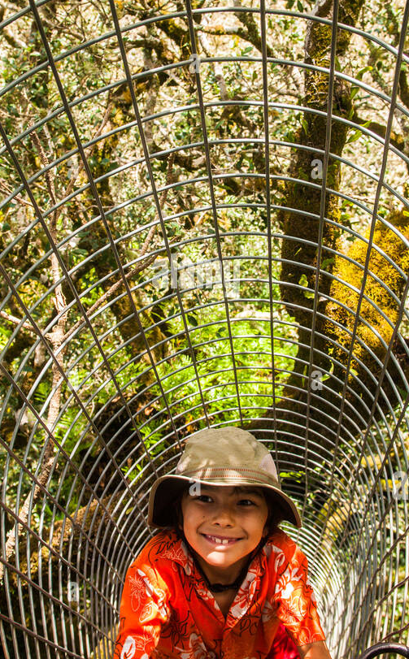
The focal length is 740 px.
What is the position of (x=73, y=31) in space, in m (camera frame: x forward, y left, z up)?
(3.34, 0.60, 1.36)

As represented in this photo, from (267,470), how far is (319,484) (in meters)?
1.20

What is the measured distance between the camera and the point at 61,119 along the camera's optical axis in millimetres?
3223

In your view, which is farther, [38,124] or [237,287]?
[237,287]

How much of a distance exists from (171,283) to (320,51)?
944 mm

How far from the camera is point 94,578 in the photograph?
2.35m

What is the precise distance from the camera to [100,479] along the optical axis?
2143 millimetres

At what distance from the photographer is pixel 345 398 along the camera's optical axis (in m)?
2.38

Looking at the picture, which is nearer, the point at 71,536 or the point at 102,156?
the point at 71,536

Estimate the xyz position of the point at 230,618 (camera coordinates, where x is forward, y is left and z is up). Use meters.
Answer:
(1.79, -0.06, -0.69)

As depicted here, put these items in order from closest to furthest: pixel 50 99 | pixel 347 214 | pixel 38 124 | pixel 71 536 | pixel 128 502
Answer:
pixel 38 124 → pixel 71 536 → pixel 128 502 → pixel 50 99 → pixel 347 214

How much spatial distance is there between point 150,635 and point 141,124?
1.08m

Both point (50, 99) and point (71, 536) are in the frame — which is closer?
point (71, 536)

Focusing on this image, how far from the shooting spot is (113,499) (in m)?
2.55

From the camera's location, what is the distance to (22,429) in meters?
3.56

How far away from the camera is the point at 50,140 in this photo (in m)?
2.91

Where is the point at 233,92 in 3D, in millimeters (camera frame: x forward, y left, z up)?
(3490, -139, 1129)

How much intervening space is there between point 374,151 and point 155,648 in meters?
3.31

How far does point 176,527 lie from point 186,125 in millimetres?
2131

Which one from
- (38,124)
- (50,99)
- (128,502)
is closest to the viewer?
(38,124)

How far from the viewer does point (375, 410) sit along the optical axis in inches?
110

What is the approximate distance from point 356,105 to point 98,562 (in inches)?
89.0

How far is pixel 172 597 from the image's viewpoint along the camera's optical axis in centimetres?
176
